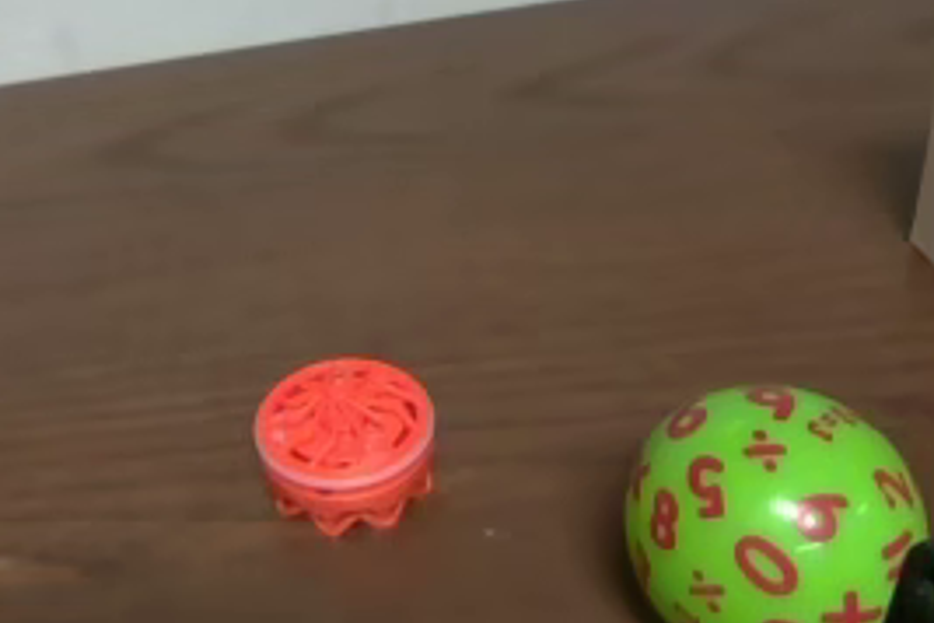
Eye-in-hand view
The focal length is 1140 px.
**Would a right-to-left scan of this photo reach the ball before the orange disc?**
yes

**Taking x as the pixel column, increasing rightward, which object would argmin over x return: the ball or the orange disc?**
the orange disc

